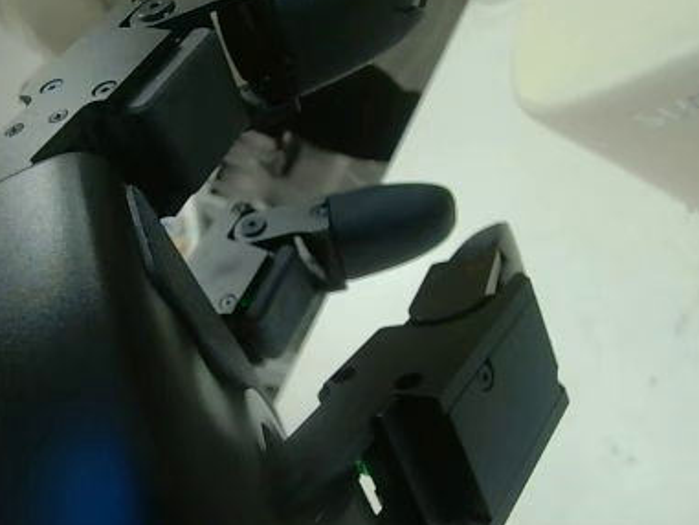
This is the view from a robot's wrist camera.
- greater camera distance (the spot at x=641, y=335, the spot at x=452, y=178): the spot at x=452, y=178
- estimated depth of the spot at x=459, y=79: 52.1 cm
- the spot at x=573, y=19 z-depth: 17.1 cm
